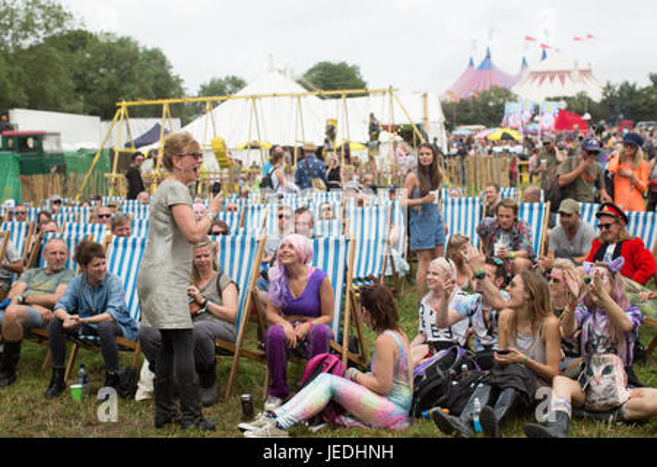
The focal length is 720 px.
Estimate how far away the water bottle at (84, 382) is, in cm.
457.8
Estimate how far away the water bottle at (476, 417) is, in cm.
357.0
